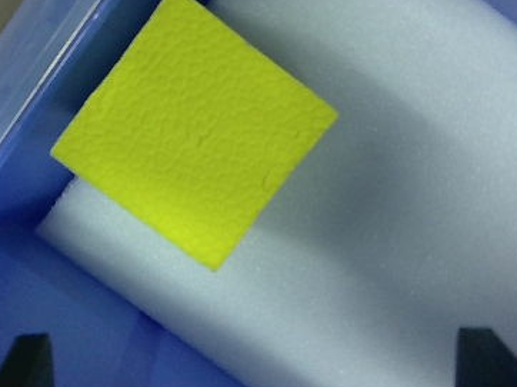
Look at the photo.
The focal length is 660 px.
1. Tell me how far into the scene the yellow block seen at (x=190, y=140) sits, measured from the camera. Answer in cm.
19.1cm.
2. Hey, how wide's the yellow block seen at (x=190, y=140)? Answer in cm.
5.9cm.
